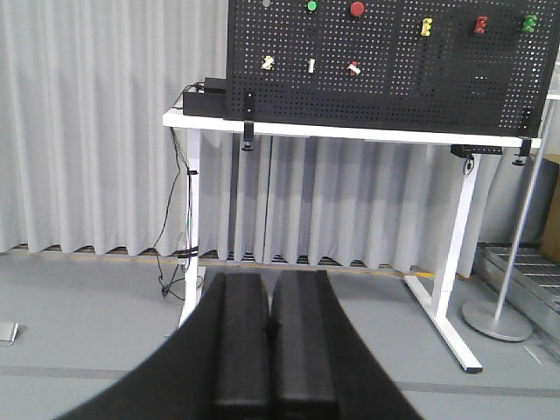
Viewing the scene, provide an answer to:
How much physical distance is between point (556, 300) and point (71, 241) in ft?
7.097

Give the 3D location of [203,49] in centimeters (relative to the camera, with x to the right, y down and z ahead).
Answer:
(-29.2, -62.6, 190.9)

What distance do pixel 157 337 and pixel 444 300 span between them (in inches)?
46.03

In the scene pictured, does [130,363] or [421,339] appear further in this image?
[421,339]

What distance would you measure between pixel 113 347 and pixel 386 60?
1.319 metres

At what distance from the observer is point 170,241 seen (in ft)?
7.143

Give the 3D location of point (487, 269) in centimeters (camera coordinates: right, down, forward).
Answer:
(110.1, 39.7, 219.6)

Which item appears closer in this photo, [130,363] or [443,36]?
[443,36]

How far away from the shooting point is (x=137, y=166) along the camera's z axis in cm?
205.8

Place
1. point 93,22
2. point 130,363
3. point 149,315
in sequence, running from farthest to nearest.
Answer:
point 93,22
point 149,315
point 130,363

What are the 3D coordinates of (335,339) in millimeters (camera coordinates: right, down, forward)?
(13, 30, 89)

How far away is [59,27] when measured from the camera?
1.881m

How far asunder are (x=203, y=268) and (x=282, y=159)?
65.3 centimetres

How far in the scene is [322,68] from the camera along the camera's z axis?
1.279m

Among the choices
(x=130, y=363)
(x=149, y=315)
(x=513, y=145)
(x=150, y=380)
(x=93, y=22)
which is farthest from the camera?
(x=93, y=22)

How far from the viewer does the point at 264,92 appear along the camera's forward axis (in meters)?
1.290

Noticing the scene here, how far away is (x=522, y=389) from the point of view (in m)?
1.495

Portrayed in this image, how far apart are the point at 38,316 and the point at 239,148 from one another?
3.483ft

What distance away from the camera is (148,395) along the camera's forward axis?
0.222 feet

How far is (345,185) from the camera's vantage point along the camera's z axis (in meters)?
2.118

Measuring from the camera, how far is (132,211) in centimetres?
208.9

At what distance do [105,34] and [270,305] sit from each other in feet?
6.747

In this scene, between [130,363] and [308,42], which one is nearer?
[308,42]
